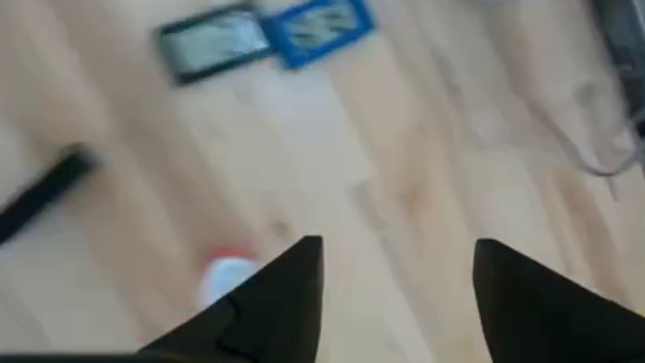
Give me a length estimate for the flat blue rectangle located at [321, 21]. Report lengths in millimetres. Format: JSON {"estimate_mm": 66}
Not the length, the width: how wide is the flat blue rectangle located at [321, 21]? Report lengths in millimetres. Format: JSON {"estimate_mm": 35}
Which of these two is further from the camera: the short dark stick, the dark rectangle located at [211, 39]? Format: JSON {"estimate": "dark rectangle"}
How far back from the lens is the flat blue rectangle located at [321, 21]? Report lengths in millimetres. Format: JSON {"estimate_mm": 303}
